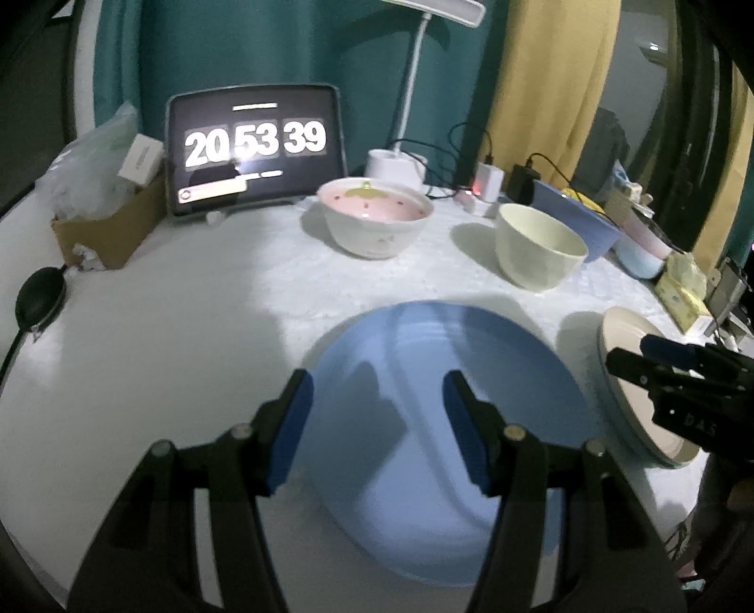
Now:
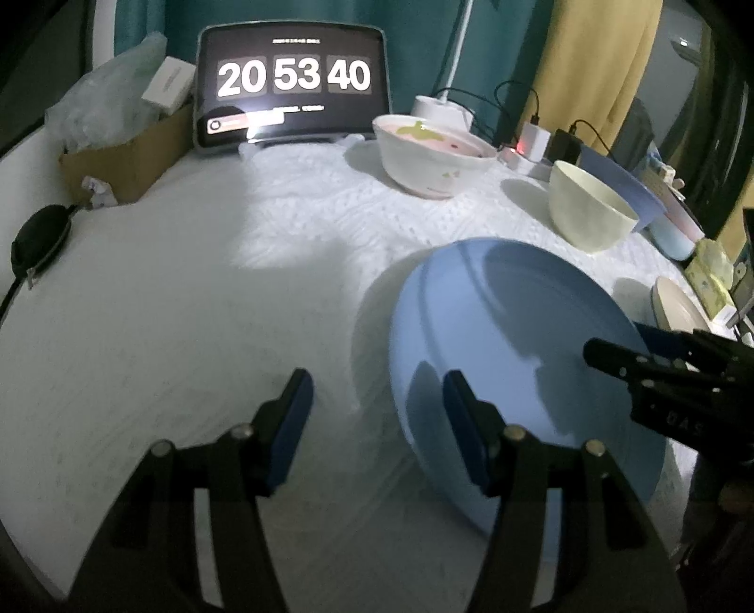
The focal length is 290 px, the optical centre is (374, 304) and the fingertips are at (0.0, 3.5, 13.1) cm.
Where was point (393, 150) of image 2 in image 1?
[333, 220]
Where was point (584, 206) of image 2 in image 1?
[526, 251]
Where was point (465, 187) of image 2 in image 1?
[409, 243]
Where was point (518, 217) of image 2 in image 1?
[462, 265]
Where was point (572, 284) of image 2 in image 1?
[502, 335]
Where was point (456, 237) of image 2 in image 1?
[391, 298]
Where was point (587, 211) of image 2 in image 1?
[529, 256]
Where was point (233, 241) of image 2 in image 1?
[201, 310]
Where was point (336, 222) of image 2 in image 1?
[283, 292]
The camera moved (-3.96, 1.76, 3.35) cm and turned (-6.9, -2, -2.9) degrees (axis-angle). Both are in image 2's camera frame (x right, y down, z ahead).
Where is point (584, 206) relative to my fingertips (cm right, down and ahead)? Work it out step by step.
Match in image 1: (526, 251)
Lens distortion: too large to triangulate
Depth: about 21.3 cm
Right of the camera: about 20.2 cm
Down from the camera: about -9.4 cm
Offset = (right, down, depth) - fingertips = (20.2, -9.4, 21.3) - (0.0, 3.5, 13.1) = (20.2, -12.9, 8.2) cm
Between the fingers? no
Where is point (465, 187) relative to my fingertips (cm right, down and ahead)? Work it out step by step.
Match in image 1: (409, 243)
Lens distortion: too large to triangulate
Depth: about 23.8 cm
Right of the camera: about 8.2 cm
Down from the camera: about -10.5 cm
Offset = (right, down, depth) - fingertips = (8.2, -10.5, 23.8) - (0.0, 3.5, 13.1) = (8.2, -14.0, 10.7) cm
Between the fingers? no
